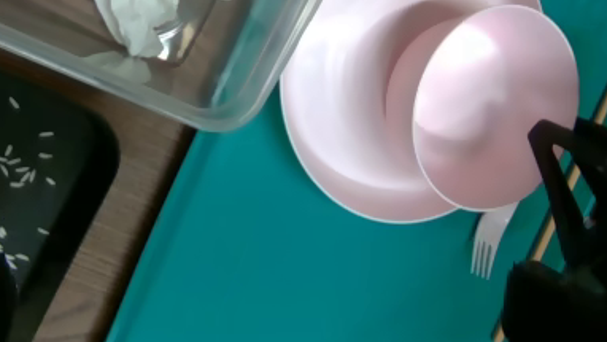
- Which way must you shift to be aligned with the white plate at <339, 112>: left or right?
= right
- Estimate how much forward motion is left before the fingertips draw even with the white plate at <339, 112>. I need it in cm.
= 20.8
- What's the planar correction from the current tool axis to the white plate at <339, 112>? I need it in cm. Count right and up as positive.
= 4.8, -7.4
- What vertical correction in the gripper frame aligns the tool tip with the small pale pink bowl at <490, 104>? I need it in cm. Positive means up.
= -8.4
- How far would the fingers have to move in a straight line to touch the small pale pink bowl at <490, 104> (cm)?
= 29.6
